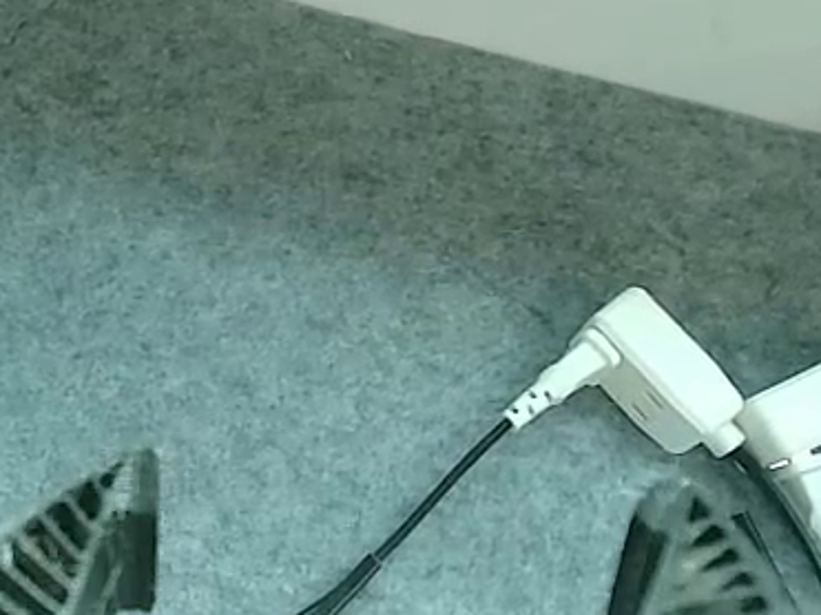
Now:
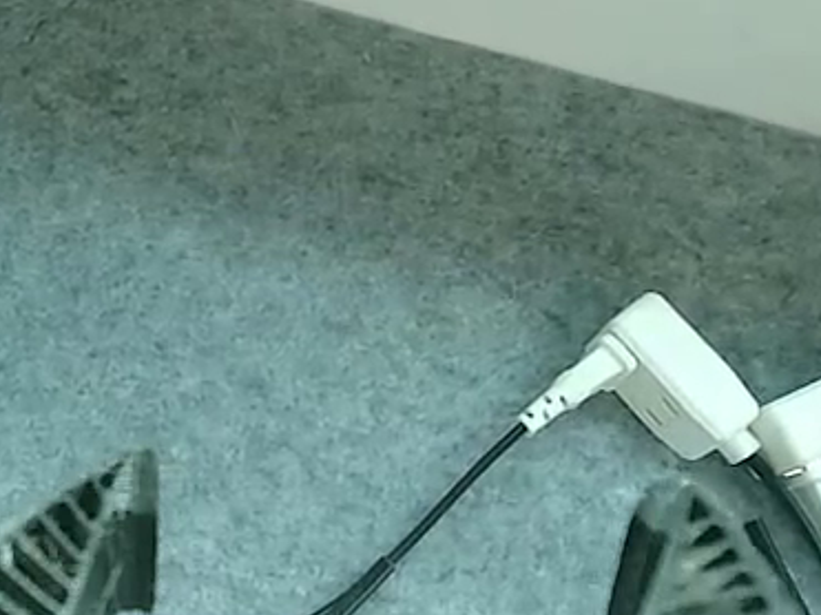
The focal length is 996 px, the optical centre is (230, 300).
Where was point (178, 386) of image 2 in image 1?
[163, 386]
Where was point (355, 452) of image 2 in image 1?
[341, 450]
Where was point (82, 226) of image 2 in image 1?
[66, 228]
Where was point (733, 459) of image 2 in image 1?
[718, 452]
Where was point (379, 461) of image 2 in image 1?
[365, 458]
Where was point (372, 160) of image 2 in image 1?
[355, 158]
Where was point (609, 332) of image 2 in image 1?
[593, 327]
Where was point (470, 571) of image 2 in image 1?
[457, 568]
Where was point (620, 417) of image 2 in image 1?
[606, 411]
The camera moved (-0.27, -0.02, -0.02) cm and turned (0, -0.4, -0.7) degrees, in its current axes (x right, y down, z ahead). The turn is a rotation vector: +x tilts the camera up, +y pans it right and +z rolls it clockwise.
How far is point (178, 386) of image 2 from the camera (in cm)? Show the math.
In image 1: (163, 386)
Lens distortion: small
With the camera's turn undone = (163, 386) rotated by (0, 0.4, 0.7) degrees = (169, 385)
Disparity in x = 169 - 178 = -9 px, too small to triangulate
Depth by eye ≈ 33.5 cm
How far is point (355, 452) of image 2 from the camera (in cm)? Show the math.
In image 1: (341, 450)
Lens distortion: small
With the camera's turn undone = (341, 450) rotated by (0, 0.4, 0.7) degrees = (346, 452)
Disparity in x = 346 - 355 = -9 px, too small to triangulate
Depth by eye ≈ 32.6 cm
